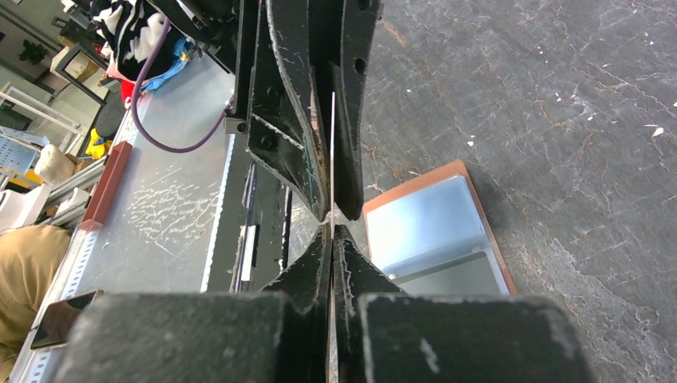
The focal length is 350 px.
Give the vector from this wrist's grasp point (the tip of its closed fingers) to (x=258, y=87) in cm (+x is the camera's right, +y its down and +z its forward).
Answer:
(-4.1, -7.5, 3.9)

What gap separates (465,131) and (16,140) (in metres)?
3.62

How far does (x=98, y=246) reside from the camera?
629mm

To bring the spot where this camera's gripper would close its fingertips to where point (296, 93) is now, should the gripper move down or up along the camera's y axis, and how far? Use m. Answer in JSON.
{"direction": "up", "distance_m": 0.064}

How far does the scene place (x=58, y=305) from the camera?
0.58 m

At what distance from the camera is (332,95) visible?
18.0 centimetres

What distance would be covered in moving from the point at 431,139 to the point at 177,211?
0.40 meters

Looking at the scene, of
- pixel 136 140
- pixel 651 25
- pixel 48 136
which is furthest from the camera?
pixel 48 136

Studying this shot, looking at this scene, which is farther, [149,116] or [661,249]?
[149,116]

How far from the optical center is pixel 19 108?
4.01 m

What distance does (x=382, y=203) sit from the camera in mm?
327

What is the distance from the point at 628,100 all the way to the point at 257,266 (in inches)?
14.70

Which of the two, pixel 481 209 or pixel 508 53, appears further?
pixel 508 53

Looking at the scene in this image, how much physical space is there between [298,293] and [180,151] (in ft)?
1.97

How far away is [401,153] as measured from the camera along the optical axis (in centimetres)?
35.6

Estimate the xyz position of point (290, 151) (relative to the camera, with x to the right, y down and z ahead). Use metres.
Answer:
(-0.025, -0.023, 0.189)

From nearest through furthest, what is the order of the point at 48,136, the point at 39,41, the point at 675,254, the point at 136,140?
the point at 675,254
the point at 136,140
the point at 48,136
the point at 39,41

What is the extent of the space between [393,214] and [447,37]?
0.23m

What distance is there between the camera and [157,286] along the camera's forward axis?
0.47 m

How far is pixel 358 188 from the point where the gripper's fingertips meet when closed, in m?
0.03

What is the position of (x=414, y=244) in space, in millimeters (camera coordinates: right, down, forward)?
(65, 43, 287)

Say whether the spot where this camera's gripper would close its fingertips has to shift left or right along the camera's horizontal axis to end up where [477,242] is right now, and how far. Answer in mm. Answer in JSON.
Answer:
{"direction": "right", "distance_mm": 108}

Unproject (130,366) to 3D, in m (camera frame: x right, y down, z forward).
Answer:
(-0.018, 0.015, 0.030)

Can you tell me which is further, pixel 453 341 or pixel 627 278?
pixel 627 278

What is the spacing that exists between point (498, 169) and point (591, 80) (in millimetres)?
105

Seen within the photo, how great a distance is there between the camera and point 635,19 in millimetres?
289

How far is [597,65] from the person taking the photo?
0.946ft
